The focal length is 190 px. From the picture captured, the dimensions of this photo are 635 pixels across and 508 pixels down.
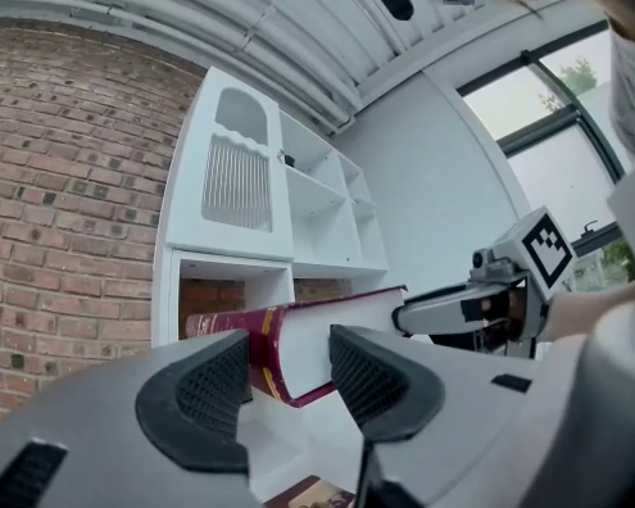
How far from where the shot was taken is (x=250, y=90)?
0.54 metres

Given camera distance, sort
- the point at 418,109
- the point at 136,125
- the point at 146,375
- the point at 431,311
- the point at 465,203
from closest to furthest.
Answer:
the point at 146,375, the point at 431,311, the point at 136,125, the point at 465,203, the point at 418,109

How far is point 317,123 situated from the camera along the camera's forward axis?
1.56 m

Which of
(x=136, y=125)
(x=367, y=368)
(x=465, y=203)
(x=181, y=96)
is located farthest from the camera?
(x=465, y=203)

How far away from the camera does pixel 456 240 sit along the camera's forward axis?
1026mm

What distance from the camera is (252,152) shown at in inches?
18.79

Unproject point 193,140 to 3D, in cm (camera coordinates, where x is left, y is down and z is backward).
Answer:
(27.5, -25.5, -33.7)

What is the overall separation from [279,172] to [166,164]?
457mm

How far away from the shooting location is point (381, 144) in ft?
4.55

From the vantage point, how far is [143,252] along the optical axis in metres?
0.45

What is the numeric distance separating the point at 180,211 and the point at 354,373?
0.37 m

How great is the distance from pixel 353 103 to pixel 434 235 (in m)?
1.16

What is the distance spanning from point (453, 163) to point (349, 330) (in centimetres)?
143.9

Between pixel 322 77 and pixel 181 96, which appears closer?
pixel 181 96

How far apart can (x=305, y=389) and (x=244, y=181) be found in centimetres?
45.8

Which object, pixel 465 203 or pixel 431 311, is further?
pixel 465 203

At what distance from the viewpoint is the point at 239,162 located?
437 millimetres

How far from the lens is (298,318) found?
10.2 centimetres

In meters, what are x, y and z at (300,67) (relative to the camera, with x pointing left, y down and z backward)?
(0.076, -1.297, -1.005)

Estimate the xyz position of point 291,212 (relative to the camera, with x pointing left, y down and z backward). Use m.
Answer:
(0.119, -0.196, -0.886)

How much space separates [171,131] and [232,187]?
1.831 feet

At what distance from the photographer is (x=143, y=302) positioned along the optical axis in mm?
421

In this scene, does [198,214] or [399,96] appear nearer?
[198,214]
